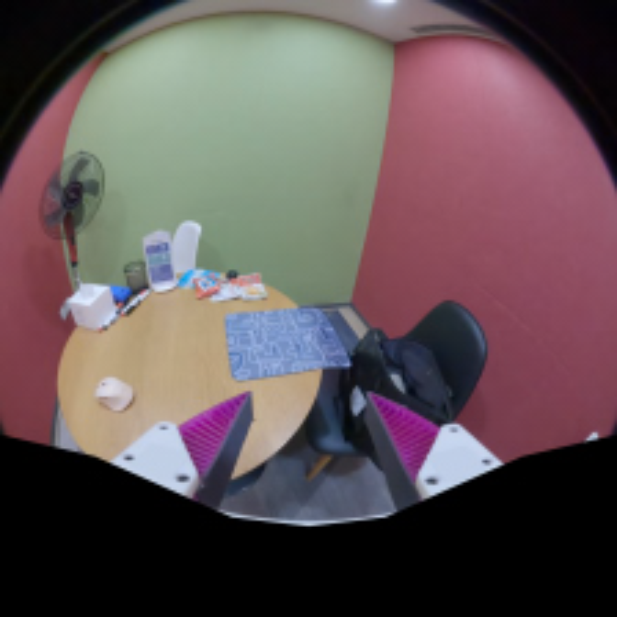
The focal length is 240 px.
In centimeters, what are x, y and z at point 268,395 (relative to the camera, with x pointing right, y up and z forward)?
(-8.3, -18.0, 47.0)

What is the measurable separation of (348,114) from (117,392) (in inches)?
73.23

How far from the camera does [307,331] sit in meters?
0.660

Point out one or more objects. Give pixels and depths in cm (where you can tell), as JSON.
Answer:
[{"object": "dark bowl", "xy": [133, 276], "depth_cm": 65.8}, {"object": "black chair", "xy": [461, 340], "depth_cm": 69.9}, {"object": "round wooden table", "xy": [180, 359], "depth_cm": 50.7}, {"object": "fan", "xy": [75, 194]}, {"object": "white jug", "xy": [188, 254], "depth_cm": 110.8}, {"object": "grey-blue patterned mouse mat", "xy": [285, 340], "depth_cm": 61.9}]

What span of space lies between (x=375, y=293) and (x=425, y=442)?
5.919 ft

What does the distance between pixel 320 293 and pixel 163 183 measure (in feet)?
4.860

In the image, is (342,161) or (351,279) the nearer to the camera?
(342,161)

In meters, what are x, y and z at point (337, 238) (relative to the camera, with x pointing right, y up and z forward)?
(0.217, 0.531, 1.784)

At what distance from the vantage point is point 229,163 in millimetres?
1222

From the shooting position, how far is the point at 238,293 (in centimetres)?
77.5

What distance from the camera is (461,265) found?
1064 mm

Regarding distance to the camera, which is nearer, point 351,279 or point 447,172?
point 447,172

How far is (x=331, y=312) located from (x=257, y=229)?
96.7cm

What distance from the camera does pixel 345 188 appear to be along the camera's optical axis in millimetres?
1571

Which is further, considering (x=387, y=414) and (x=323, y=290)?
(x=323, y=290)

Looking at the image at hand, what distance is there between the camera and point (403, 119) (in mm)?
1177

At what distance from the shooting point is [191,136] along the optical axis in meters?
1.020

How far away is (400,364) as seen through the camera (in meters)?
0.790
